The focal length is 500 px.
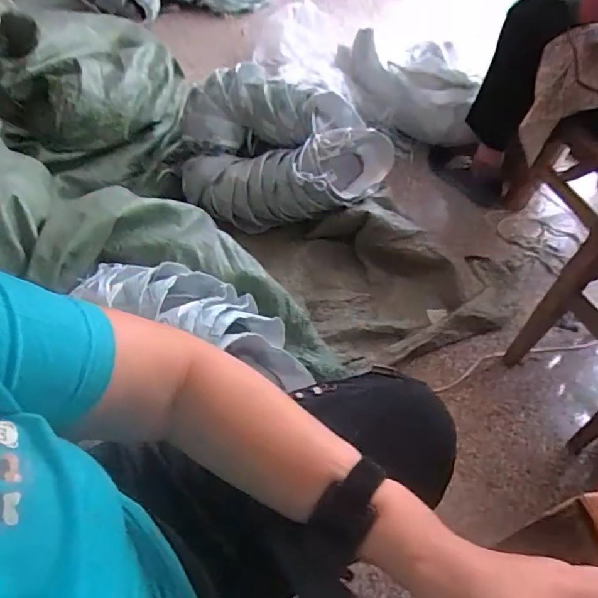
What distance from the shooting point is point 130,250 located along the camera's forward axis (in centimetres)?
94.9

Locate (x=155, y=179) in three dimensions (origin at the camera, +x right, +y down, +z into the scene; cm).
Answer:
(-35.1, -29.1, 123.1)

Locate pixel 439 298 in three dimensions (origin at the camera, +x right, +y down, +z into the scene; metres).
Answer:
(0.320, -0.002, 1.149)

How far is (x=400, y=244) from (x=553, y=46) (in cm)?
52.7

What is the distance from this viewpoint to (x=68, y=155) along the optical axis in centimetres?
116.9

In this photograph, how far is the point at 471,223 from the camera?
52.62 inches

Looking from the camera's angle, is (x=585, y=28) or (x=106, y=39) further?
(x=106, y=39)

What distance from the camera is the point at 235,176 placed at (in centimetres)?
120.1

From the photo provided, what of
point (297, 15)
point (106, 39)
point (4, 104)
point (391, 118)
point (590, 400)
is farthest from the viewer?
point (297, 15)

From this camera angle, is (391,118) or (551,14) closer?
(551,14)

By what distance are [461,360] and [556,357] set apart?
21.6cm

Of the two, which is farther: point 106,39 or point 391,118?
point 391,118

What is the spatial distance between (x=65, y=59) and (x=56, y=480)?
3.914ft

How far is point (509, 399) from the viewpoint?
101.2 cm

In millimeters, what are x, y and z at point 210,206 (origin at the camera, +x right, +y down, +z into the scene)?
(-210, -221, 1198)

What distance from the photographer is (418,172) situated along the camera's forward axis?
145.6 cm

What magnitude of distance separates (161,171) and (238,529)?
972 mm

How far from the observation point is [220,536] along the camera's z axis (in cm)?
43.5

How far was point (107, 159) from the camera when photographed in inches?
46.13

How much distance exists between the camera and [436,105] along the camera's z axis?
1408 mm

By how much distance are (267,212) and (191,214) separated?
0.27 meters

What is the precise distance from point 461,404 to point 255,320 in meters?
0.44

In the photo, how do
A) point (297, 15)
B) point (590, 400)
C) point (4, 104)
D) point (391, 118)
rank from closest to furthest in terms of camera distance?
point (590, 400) → point (4, 104) → point (391, 118) → point (297, 15)
